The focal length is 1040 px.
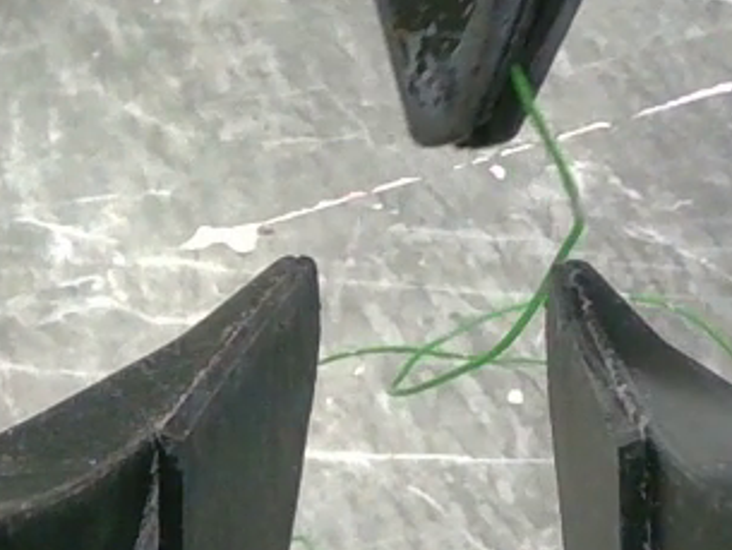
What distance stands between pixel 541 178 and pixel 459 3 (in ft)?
1.170

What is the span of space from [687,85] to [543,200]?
0.338 ft

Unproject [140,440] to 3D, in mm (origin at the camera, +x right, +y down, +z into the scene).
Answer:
(-18, 13, 89)

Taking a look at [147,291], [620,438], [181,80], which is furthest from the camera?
[181,80]

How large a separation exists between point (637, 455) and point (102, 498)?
3.8 centimetres

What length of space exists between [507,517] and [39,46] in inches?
13.24

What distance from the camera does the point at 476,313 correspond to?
1.548 feet

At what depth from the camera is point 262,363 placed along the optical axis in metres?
0.113

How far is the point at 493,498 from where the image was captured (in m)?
0.437

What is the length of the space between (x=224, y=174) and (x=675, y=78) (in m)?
0.233

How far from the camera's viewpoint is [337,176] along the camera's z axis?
0.506m

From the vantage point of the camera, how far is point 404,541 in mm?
434

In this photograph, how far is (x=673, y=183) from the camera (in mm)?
493

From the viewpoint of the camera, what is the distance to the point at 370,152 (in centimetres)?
51.1

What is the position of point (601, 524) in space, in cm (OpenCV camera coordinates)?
(2.0, 2.1, 9.0)

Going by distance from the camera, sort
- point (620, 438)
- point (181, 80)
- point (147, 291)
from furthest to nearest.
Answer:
1. point (181, 80)
2. point (147, 291)
3. point (620, 438)

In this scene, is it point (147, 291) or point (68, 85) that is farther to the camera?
point (68, 85)

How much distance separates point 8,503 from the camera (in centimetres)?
6.5

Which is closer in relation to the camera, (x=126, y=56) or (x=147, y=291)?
(x=147, y=291)

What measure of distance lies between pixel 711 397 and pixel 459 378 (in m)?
0.371

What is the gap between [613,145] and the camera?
503 millimetres

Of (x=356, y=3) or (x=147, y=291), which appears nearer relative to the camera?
(x=147, y=291)

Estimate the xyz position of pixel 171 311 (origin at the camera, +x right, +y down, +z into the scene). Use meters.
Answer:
(-0.086, 0.015, 0.483)
